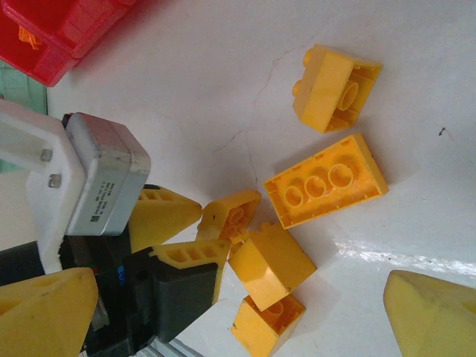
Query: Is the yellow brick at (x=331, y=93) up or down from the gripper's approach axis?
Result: Go up.
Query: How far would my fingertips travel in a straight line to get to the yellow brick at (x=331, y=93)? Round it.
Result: Something like 8 cm.
